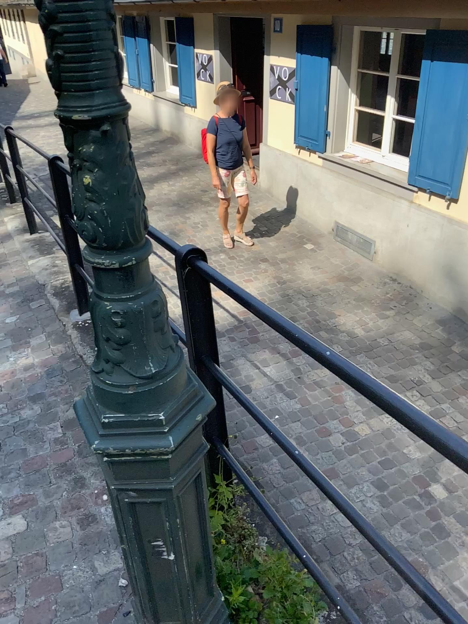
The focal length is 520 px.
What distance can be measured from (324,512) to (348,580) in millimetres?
417

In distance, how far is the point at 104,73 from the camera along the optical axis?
677 millimetres

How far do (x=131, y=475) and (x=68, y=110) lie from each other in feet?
2.14

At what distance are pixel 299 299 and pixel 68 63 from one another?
4.41 meters

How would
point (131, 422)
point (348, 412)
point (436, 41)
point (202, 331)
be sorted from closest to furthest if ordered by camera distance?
point (131, 422) → point (202, 331) → point (348, 412) → point (436, 41)

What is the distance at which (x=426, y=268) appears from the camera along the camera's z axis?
191 inches

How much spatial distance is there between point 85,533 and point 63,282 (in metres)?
2.39

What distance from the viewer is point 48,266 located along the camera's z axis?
4.14 m

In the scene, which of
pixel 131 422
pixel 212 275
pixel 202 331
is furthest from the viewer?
pixel 202 331

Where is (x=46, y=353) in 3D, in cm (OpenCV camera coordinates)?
(-106, 24, 293)

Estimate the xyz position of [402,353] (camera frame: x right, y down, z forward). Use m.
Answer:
(1.41, 0.36, 4.37)

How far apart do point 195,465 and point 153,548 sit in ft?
0.69

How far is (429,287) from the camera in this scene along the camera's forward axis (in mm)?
4816

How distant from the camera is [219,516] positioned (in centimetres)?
168

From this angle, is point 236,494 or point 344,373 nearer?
point 344,373

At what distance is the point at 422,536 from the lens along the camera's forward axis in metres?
2.94

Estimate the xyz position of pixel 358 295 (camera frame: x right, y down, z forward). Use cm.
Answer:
(118, -15, 495)

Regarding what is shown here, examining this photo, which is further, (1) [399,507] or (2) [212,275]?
(1) [399,507]

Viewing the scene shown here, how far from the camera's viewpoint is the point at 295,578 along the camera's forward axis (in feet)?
4.98

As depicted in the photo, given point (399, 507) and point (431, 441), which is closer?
point (431, 441)

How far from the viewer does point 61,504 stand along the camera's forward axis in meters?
1.92

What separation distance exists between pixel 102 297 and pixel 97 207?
0.15 meters

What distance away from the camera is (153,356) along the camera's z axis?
2.91ft
